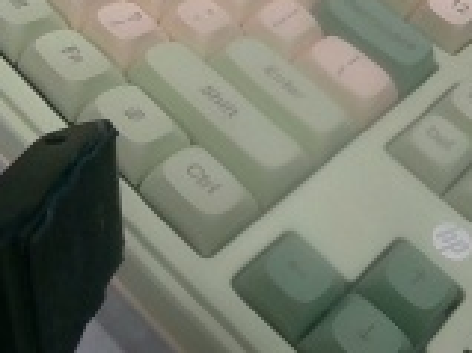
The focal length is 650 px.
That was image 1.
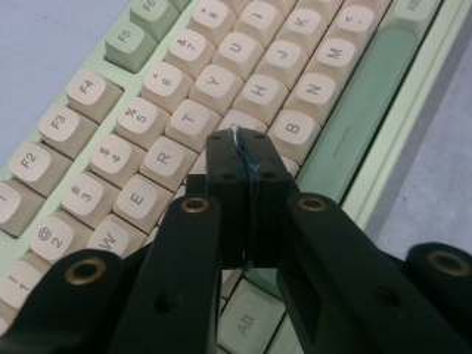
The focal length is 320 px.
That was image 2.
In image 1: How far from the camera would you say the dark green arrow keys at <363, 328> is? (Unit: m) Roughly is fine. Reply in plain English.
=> It's 0.13 m away.
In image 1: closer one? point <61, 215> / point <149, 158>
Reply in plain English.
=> Closer: point <61, 215>
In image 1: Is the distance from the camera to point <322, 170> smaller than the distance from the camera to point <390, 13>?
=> yes
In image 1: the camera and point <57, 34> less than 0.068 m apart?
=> no
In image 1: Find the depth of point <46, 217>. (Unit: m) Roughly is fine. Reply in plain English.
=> 0.07 m or so.
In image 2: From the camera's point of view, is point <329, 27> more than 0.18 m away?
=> no
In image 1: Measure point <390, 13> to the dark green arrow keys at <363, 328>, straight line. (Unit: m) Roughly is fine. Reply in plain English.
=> Somewhere around 0.10 m.
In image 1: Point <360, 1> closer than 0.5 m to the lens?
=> yes
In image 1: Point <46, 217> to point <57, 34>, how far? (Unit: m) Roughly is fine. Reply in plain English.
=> My estimate is 0.10 m.
